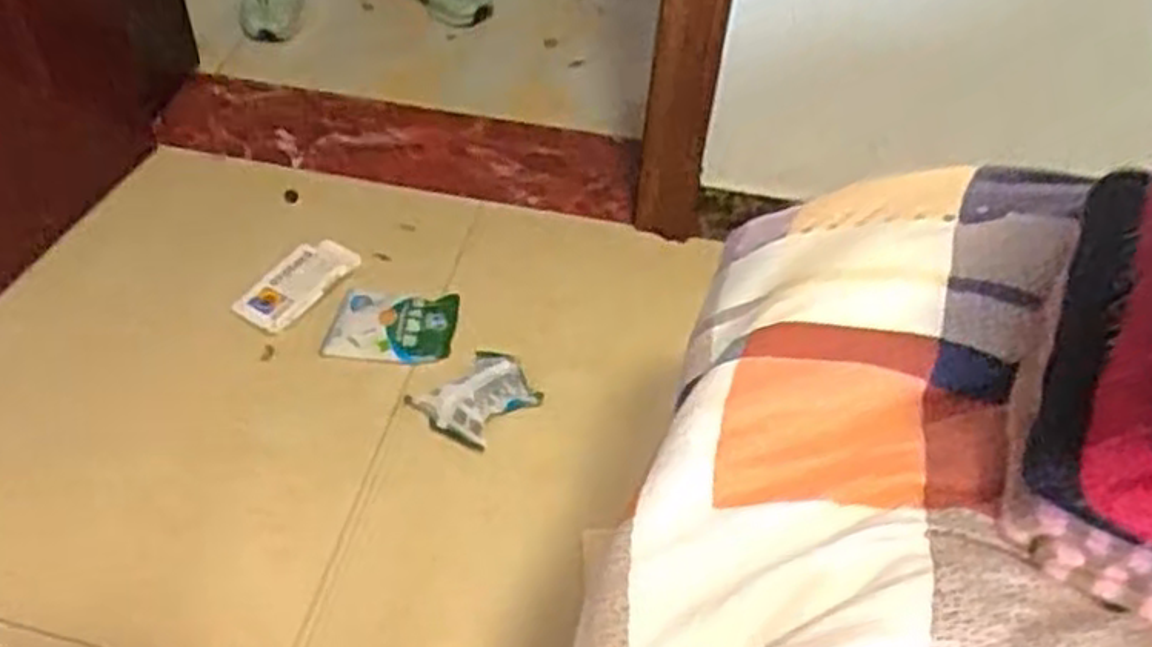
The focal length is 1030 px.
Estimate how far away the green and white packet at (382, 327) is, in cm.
134.4
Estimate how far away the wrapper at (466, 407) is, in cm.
126.3
